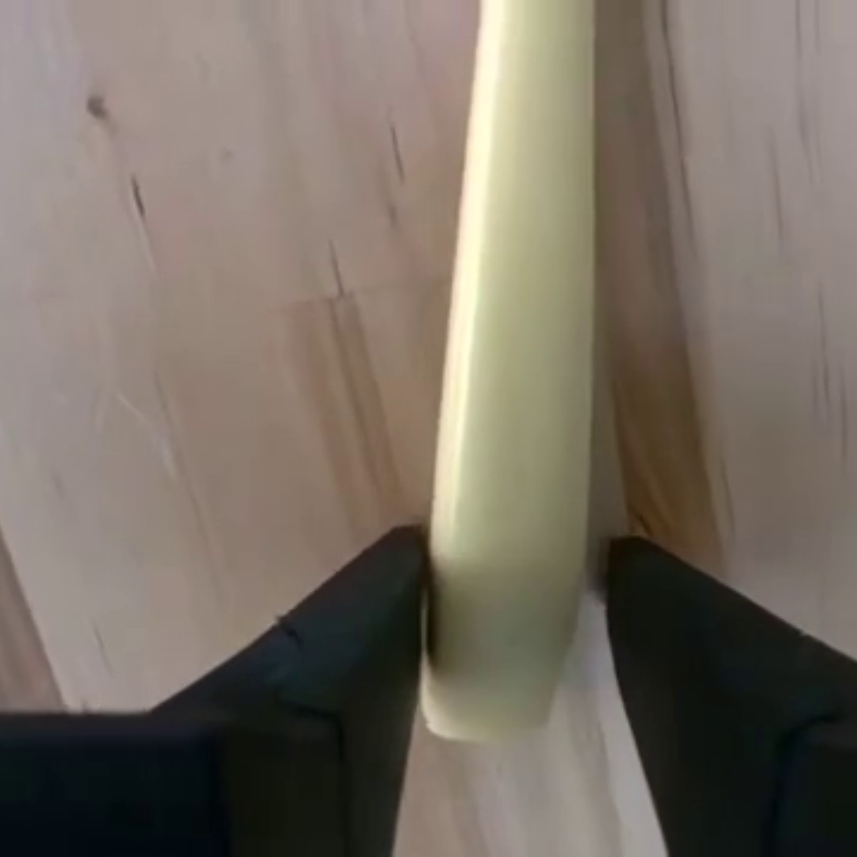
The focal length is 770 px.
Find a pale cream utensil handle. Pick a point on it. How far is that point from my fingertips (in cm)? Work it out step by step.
Where the fingertips would meet: pixel (526, 571), depth ~ 11.0 cm
Pale cream utensil handle: pixel (515, 408), depth ~ 8.4 cm
Ahead = object depth - fingertip depth = 8.4 - 11.0 = -2.6 cm
Right of the fingertips ~ -0.4 cm
Down from the fingertips ~ -2.2 cm
Straight-line distance = sqrt(ahead**2 + right**2 + down**2) = sqrt((-2.6)**2 + (-0.4)**2 + (-2.2)**2) = 3.4 cm
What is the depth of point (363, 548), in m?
0.10
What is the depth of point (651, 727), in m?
0.09
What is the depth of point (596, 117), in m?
0.09
